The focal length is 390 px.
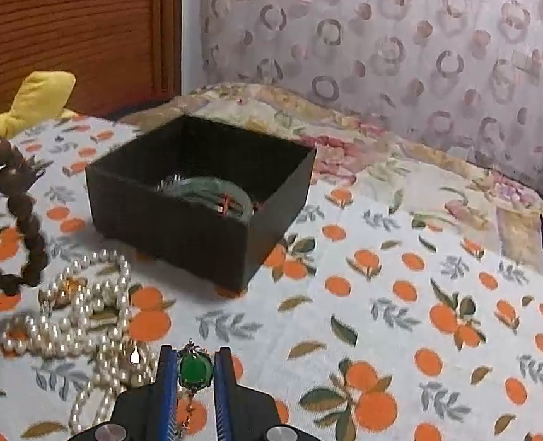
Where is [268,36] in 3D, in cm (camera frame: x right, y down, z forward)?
(2.5, -104.4, 204.2)

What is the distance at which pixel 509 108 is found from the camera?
1.700m

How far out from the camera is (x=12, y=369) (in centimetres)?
16.9

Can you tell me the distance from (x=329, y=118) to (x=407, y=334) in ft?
4.144

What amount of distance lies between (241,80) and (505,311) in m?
2.203

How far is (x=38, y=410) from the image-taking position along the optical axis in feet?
0.507

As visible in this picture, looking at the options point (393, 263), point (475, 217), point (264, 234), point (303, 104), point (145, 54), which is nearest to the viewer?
point (264, 234)

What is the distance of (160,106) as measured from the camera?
3.995ft

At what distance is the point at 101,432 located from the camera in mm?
69

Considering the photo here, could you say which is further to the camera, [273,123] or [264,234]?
[273,123]

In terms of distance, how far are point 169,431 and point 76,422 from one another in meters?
0.112

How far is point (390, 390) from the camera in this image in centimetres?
20.1

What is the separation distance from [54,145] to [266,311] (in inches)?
12.92

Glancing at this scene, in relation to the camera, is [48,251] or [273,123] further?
[273,123]

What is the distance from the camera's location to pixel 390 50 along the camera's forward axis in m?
1.841

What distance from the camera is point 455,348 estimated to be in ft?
0.767

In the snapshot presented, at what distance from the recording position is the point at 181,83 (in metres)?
2.342

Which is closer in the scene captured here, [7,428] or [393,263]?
[7,428]

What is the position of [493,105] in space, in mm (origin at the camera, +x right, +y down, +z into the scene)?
(1184, -618, 1737)

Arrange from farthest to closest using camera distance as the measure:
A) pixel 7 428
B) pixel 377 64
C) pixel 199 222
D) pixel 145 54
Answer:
1. pixel 377 64
2. pixel 145 54
3. pixel 199 222
4. pixel 7 428

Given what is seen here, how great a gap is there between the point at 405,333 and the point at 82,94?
43.27 inches

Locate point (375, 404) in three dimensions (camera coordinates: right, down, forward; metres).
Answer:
(0.061, 0.098, 0.193)

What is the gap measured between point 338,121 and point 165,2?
766 millimetres
